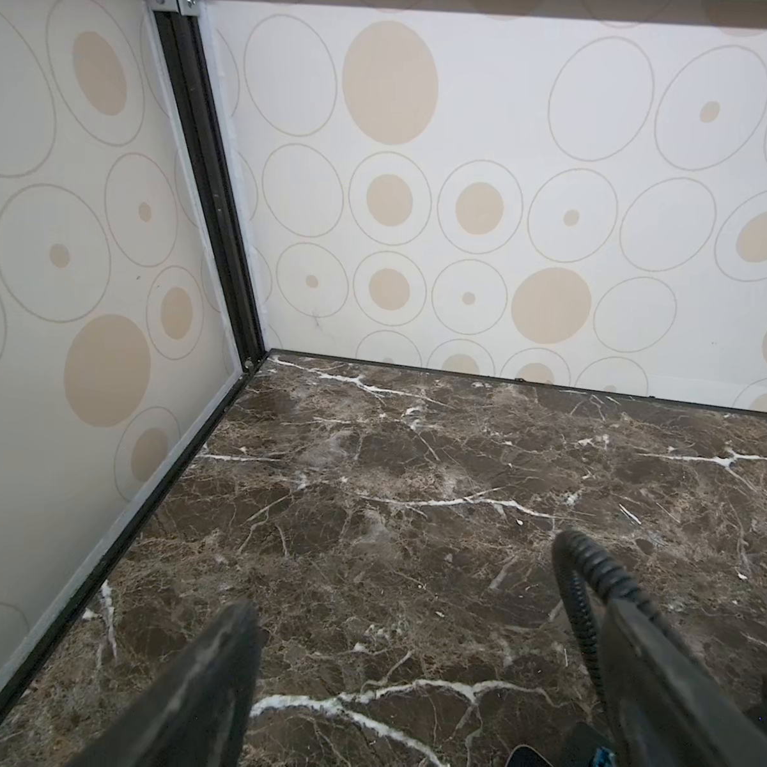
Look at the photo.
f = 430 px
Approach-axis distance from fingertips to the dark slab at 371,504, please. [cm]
Looks like 28cm.
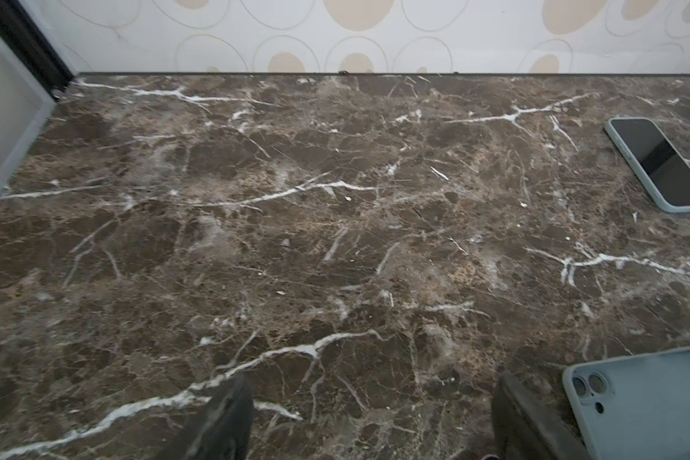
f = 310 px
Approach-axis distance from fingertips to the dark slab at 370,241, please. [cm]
Looks like 22cm.
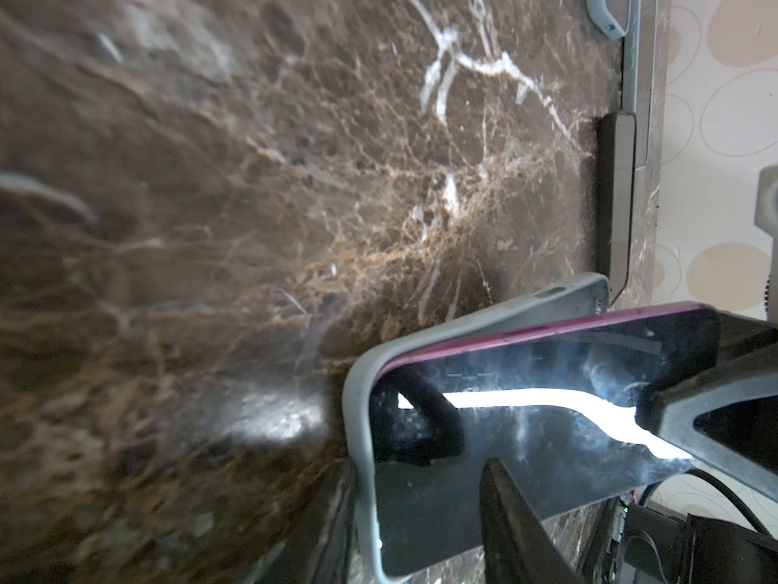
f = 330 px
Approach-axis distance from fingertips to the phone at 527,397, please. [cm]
Looks like 2cm.
